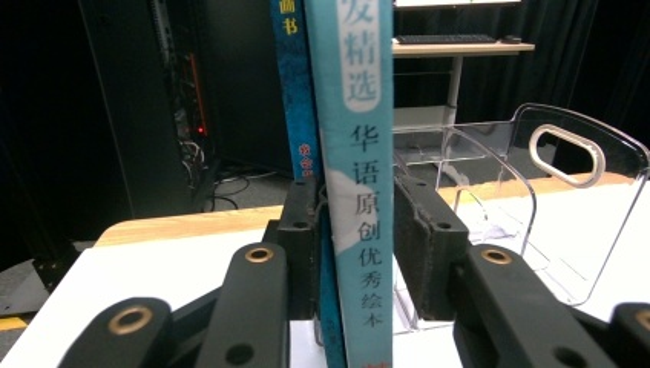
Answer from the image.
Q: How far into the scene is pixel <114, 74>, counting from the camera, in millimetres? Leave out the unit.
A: 1133
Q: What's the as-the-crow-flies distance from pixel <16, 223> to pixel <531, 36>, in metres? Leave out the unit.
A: 2.693
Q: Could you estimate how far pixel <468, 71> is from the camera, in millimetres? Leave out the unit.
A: 2069
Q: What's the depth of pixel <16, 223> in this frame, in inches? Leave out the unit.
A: 43.1
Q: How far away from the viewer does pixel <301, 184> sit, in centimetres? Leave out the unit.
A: 9.0
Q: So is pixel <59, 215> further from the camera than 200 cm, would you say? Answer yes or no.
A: no
